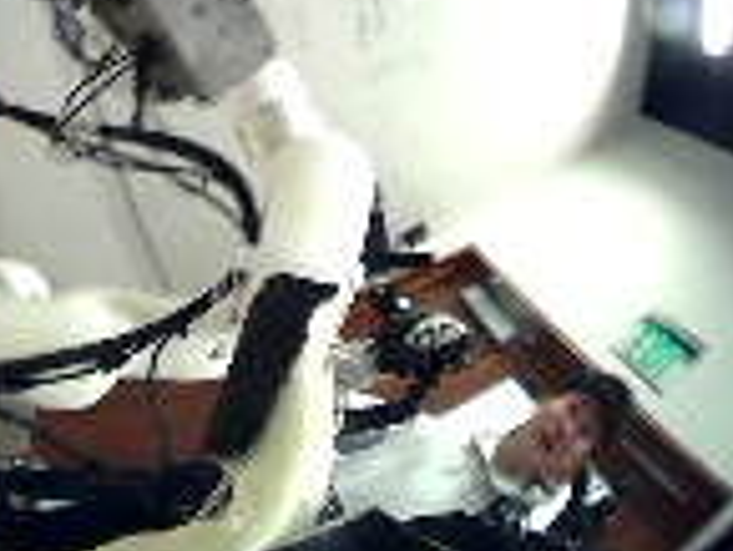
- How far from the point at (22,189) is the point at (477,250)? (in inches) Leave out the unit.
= 67.2
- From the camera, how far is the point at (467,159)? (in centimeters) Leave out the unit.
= 159.3
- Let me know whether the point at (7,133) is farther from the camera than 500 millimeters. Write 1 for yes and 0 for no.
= 1
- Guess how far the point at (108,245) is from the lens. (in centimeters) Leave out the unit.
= 127.4
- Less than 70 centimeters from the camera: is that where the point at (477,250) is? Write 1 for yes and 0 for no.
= 0
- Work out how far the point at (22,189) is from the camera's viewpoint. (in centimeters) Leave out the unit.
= 99.8
